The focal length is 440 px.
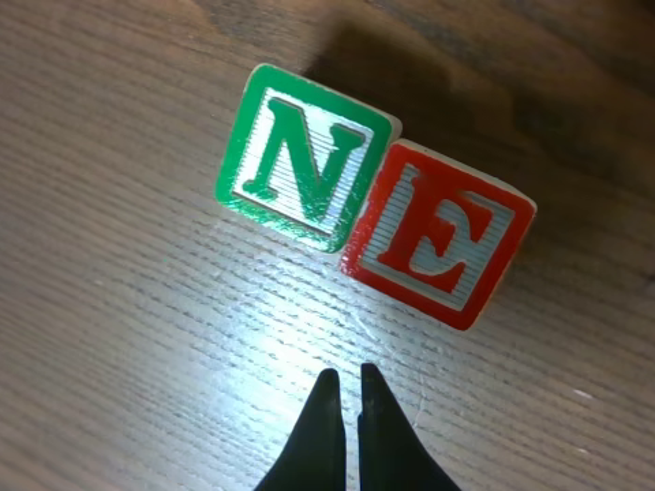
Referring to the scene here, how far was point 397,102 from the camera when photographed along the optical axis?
0.358 feet

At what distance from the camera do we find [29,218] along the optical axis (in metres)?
0.14

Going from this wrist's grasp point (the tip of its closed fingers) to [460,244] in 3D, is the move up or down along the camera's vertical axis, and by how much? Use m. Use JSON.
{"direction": "up", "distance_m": 0.035}

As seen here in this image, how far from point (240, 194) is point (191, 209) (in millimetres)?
42

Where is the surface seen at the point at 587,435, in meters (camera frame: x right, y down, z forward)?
(0.071, 0.052, 0.119)

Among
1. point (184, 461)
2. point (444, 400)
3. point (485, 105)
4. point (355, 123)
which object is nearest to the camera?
point (355, 123)

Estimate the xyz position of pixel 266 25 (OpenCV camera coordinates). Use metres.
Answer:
(-0.015, -0.056, 0.111)

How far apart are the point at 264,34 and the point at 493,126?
0.06 metres

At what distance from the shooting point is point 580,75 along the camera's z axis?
99 mm

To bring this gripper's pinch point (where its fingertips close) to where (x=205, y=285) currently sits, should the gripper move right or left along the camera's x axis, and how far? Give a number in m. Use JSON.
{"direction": "left", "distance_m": 0.038}

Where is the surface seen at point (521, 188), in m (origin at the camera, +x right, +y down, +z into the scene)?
(0.048, -0.014, 0.108)

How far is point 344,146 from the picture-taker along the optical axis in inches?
3.34

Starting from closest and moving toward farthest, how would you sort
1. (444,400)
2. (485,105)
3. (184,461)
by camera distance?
(485,105) < (444,400) < (184,461)

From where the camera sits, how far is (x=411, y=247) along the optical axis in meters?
0.09

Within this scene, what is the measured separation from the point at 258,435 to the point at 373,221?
91 millimetres

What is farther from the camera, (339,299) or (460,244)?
(339,299)

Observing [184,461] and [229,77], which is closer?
[229,77]

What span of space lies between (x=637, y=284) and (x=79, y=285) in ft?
0.53

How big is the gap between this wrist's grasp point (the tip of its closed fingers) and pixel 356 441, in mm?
49

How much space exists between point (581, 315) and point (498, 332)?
0.83 inches

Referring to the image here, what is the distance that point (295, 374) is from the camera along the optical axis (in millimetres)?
134

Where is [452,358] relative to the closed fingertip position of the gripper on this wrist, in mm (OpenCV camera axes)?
(33, -3, 27)

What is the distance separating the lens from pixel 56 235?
140 mm

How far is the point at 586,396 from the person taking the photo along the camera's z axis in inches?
4.60

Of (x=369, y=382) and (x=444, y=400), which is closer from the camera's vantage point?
(x=369, y=382)

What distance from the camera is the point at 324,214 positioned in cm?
8.9

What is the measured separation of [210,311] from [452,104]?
90 mm
